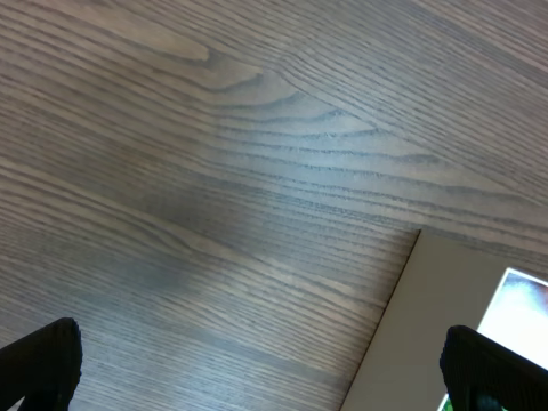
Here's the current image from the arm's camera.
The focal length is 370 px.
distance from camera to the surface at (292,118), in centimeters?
26.5 centimeters or so.

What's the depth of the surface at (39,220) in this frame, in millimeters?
Roughly 252 millimeters.

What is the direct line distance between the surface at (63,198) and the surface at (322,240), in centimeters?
Roughly 18.8 centimeters in a straight line.

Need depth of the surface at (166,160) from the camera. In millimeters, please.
Roughly 258 millimeters.

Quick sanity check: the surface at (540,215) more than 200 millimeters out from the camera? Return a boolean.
true

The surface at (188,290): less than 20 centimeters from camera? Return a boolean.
false

